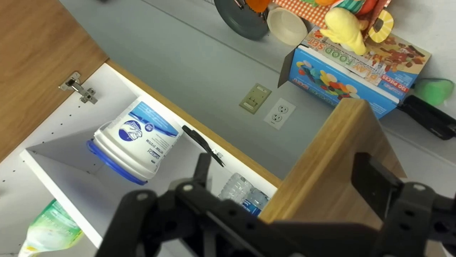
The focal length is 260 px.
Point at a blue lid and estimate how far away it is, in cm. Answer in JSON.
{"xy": [94, 149], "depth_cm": 65.5}
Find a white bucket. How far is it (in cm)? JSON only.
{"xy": [135, 140], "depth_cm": 66.6}
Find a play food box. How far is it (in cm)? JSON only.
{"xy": [390, 66], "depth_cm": 64.7}
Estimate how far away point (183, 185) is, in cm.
11.5
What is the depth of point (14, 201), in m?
0.710
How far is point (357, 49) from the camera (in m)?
0.609
